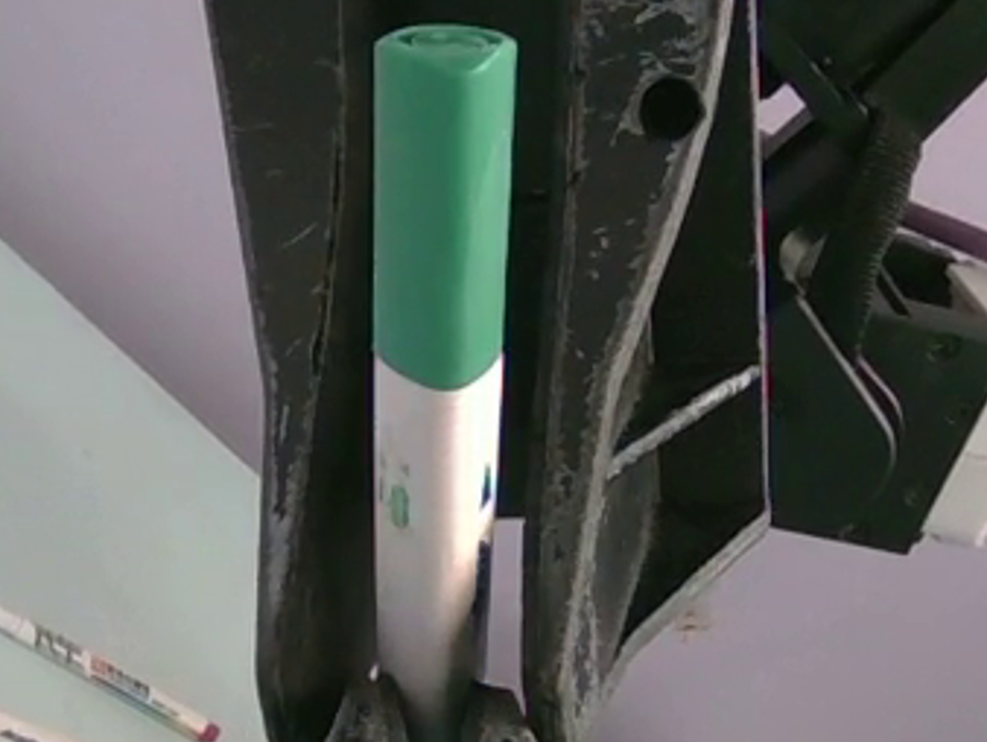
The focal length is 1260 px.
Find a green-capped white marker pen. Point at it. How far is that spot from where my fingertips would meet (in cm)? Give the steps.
Where the fingertips would meet: at (441, 710), depth: about 14.9 cm
Green-capped white marker pen: at (439, 62), depth: about 10.3 cm
Ahead = object depth - fingertip depth = 10.3 - 14.9 = -4.6 cm
Right of the fingertips: about 0.1 cm
Down from the fingertips: about -5.8 cm
Distance = sqrt(ahead^2 + right^2 + down^2) = sqrt((-4.6)^2 + 0.1^2 + (-5.8)^2) = 7.4 cm
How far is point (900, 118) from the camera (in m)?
0.253
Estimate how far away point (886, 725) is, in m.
0.775
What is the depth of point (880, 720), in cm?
77.5
